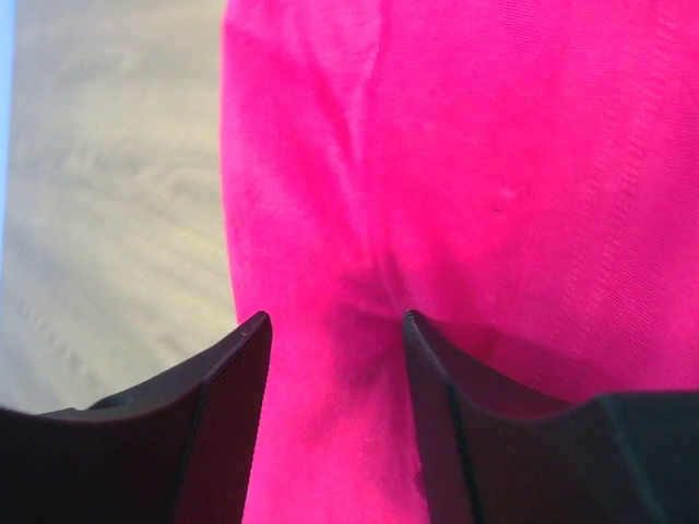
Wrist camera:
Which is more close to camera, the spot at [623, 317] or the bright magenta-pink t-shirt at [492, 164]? the spot at [623, 317]
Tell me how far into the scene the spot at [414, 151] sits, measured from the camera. 14.2 centimetres
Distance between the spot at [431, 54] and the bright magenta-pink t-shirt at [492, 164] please 4.3 centimetres
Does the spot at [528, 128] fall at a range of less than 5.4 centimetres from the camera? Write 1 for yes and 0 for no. 0
